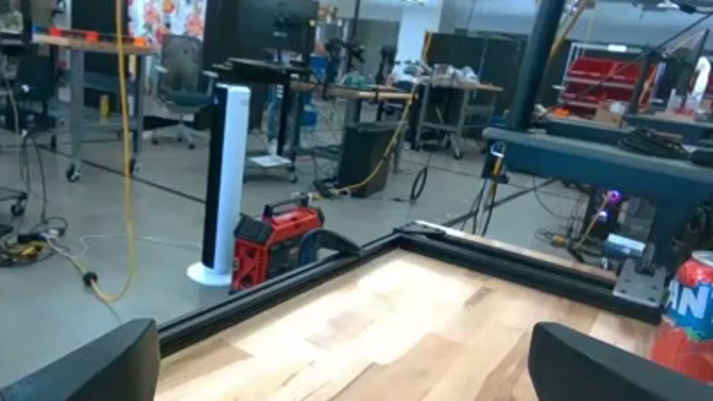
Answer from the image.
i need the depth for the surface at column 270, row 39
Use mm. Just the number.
3580
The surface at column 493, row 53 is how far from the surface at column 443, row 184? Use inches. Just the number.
48.9
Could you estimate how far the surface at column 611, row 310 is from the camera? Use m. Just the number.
0.721
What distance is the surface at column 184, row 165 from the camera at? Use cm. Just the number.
466.4
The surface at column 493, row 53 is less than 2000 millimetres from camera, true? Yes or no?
No
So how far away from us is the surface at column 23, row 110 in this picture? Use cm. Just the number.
354.5
